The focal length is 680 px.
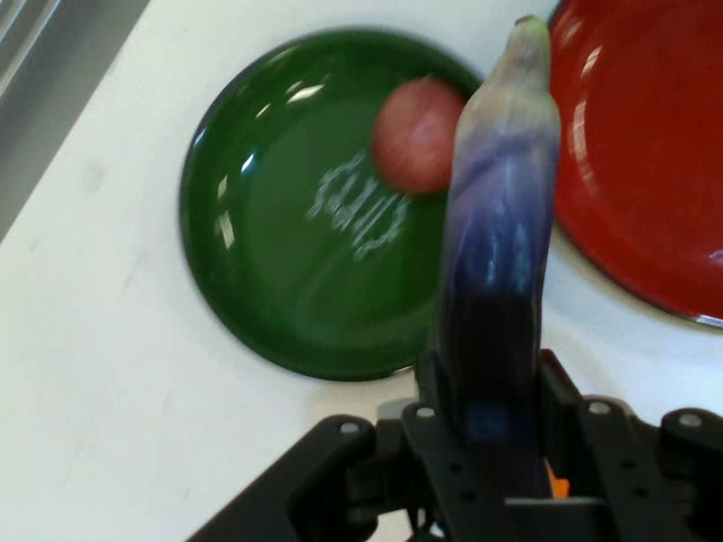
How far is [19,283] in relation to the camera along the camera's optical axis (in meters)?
0.508

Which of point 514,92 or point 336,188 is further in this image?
point 336,188

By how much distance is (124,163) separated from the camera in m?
0.497

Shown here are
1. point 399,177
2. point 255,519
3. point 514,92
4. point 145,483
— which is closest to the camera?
point 255,519

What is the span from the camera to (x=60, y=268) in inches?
19.70

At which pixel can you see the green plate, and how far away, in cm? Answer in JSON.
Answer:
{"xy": [281, 260], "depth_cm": 44.9}

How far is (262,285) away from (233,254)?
29mm

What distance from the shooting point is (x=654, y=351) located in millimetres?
392

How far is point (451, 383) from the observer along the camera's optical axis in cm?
16.8

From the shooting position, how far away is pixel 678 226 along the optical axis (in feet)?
1.279

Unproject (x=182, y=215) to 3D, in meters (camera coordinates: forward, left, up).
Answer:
(0.446, 0.117, 0.036)

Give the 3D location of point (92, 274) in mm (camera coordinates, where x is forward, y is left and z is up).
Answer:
(493, 194, -3)

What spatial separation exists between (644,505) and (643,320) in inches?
12.66

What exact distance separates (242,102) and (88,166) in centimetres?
13.8

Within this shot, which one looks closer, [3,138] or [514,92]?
[514,92]

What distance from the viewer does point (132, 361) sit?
1.563 ft

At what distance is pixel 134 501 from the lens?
464mm

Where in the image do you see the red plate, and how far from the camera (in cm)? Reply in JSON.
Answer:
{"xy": [643, 158], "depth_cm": 40.2}

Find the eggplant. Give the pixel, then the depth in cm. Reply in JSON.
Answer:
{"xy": [497, 237], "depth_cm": 16.0}

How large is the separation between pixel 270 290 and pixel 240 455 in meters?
0.110
